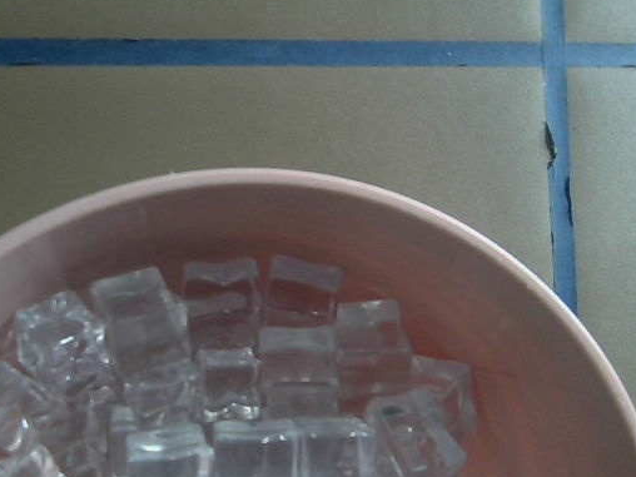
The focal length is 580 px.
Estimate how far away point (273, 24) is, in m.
0.226
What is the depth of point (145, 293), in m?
0.169
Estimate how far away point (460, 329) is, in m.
0.170
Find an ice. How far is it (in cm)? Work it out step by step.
Pixel: (304, 288)
Edge pixels: (267, 289), (337, 299)
Size in pixels = √((337 − 267)² + (299 − 289)²) = 71 px
Real size ≈ 2.2 cm
Depth = focal length × real size / size in pixels = 580 × 2.2 / 71 = 18.0 cm
